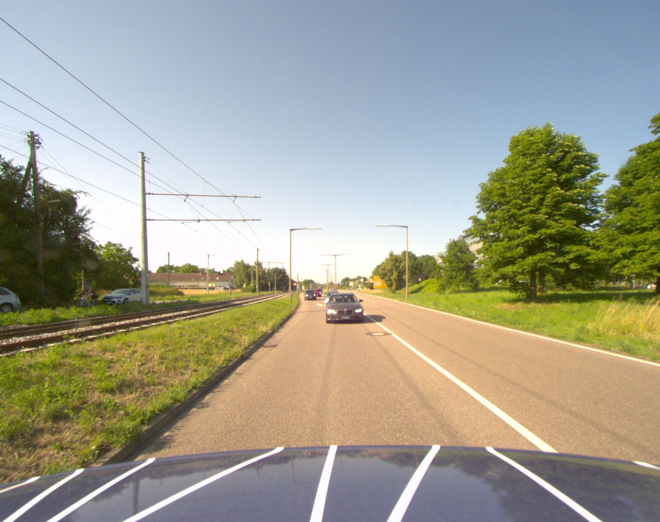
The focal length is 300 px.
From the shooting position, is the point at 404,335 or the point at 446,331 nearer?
the point at 404,335

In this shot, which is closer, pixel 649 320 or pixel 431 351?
pixel 431 351

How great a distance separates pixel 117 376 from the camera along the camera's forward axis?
4.34 m

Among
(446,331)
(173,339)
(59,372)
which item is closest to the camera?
(59,372)

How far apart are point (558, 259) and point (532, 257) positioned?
7.12 ft

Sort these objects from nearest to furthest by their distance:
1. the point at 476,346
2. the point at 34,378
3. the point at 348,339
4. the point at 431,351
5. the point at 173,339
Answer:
1. the point at 34,378
2. the point at 173,339
3. the point at 431,351
4. the point at 476,346
5. the point at 348,339

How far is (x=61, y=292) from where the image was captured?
870 inches

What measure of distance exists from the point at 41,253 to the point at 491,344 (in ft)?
87.9

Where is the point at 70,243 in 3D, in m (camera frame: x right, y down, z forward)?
(-19.39, -1.16, 23.38)

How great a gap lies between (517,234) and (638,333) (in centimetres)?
938

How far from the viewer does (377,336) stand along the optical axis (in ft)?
34.4

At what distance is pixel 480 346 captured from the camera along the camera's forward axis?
8390mm

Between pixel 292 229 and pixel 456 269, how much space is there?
30637 millimetres

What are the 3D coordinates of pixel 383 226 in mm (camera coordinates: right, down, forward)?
(6333, -3906, 36306)

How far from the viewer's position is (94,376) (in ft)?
14.1

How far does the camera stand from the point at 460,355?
7301mm

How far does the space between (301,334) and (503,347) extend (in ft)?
22.8

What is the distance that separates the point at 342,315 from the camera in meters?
14.2

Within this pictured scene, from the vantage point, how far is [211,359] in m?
6.55

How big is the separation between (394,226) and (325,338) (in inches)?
1090

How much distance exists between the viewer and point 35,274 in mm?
20341

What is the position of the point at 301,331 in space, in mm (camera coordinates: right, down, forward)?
(-1175, 2981, 12612)

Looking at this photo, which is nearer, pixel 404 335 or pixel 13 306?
pixel 404 335
